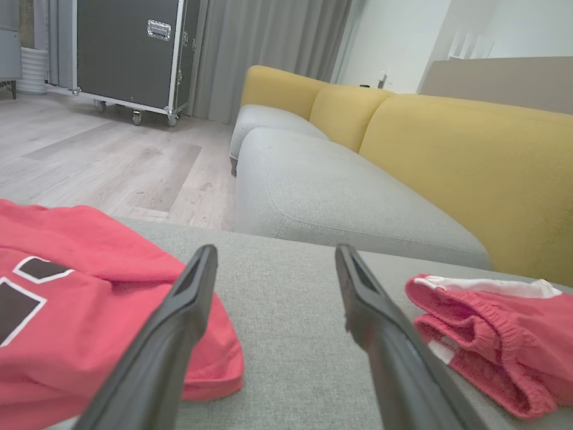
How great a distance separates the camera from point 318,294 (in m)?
0.29

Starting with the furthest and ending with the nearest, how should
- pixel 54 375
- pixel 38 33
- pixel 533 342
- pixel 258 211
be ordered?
1. pixel 38 33
2. pixel 258 211
3. pixel 533 342
4. pixel 54 375

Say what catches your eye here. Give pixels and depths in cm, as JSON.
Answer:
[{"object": "black wheeled case", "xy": [125, 49], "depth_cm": 209.2}, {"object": "jersey", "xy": [2, 302], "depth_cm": 14.7}, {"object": "yellow backrest", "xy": [497, 167], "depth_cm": 80.6}, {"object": "garment", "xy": [527, 347], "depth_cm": 21.7}]

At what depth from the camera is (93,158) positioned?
1497 millimetres

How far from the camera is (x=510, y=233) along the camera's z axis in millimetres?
726

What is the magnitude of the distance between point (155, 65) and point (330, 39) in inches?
77.84

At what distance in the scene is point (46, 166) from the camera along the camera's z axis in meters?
1.26

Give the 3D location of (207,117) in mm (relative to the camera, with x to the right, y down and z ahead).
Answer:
(-876, -1082, 3373)

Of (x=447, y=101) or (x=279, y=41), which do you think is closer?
(x=447, y=101)

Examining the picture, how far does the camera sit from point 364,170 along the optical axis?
100.6cm

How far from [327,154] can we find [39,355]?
3.396 feet

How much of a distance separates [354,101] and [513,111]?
3.414 feet

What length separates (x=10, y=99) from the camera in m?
2.13

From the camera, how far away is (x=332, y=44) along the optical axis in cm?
332.9

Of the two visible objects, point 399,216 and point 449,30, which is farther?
point 449,30

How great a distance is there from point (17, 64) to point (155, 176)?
164.9 cm

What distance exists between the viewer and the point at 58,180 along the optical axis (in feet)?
3.87

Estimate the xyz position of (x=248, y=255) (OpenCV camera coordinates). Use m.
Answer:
(-0.042, 0.046, 0.339)
